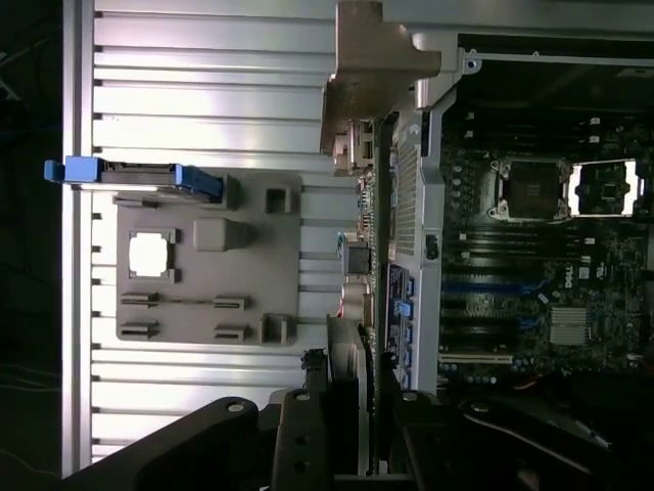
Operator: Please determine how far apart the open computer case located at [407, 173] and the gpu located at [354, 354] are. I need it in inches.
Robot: 11.1 in
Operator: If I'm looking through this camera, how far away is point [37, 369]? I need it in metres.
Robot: 1.348 m
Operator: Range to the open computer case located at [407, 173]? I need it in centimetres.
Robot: 38.3 cm
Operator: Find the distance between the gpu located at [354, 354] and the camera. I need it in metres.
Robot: 0.131 m
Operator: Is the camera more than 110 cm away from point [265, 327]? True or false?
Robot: false
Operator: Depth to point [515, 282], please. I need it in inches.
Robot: 18.5 in
